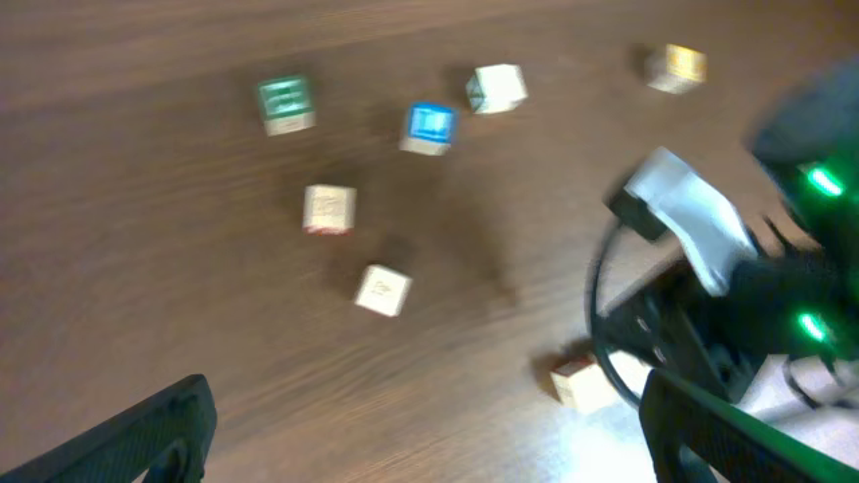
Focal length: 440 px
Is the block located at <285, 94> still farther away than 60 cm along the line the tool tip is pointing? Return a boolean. False
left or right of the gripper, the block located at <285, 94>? Left.
